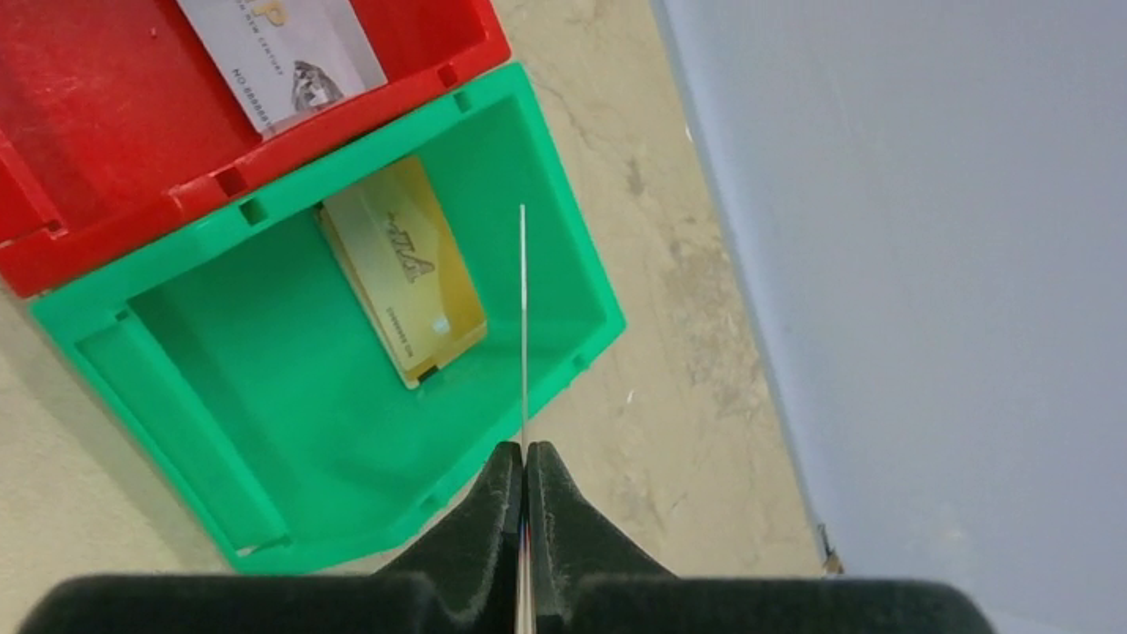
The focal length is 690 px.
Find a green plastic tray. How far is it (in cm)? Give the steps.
Position in the image: (215, 331)
Opposite edges: (152, 454), (589, 235)
Size in the image = √((589 - 152)² + (454 - 235)²) = 489 px
True size ≈ 18.4 cm
Distance = focal length × true size / size in the image = 690 × 18.4 / 489 = 26.0 cm
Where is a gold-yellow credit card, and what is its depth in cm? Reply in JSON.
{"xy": [382, 221], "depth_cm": 30.2}
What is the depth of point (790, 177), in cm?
46.2
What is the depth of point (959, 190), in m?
0.392
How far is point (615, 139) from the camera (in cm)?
41.3
